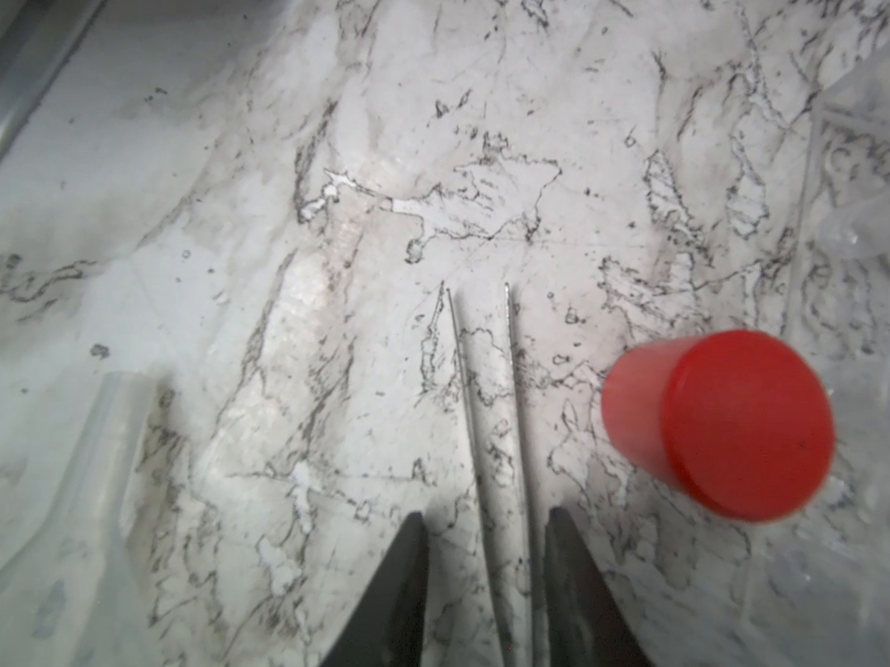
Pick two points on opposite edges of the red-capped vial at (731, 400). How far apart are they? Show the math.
Real size ≈ 2.9 cm
Edges: (678, 491), (770, 335)
Size in the image = sqrt((770 - 678)^2 + (491 - 335)^2) = 181 px
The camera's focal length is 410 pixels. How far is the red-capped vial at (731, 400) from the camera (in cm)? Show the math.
Distance = focal length * real size / size in the image = 410 * 2.9 / 181 = 6.6 cm
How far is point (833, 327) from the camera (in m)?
0.11
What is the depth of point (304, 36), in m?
0.12
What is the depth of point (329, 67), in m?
0.11
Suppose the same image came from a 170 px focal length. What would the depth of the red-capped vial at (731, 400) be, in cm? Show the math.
Distance = focal length * real size / size in the image = 170 * 2.9 / 181 = 2.7 cm
